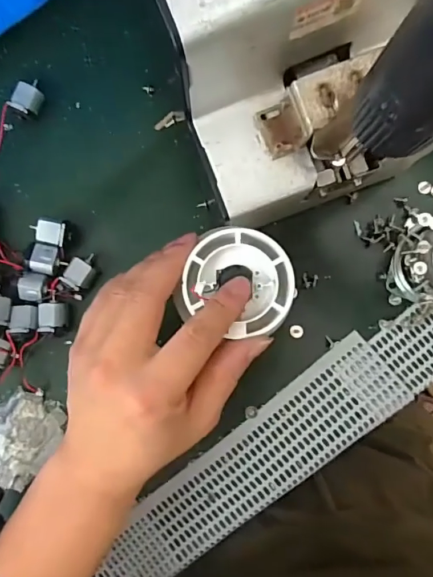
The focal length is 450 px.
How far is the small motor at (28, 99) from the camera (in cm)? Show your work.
Edge pixels: (37, 80), (18, 113)
True size ~ 2.6 cm
Apparent size = sqrt((37 - 18)**2 + (113 - 80)**2) = 38 px
Distance = focal length * true size / apparent size = 450 * 2.6 / 38 = 30.8 cm
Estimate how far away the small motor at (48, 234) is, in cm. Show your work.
Edge pixels: (31, 226), (66, 235)
True size ~ 2.5 cm
Apparent size = sqrt((66 - 31)**2 + (235 - 226)**2) = 36 px
Distance = focal length * true size / apparent size = 450 * 2.5 / 36 = 31.2 cm
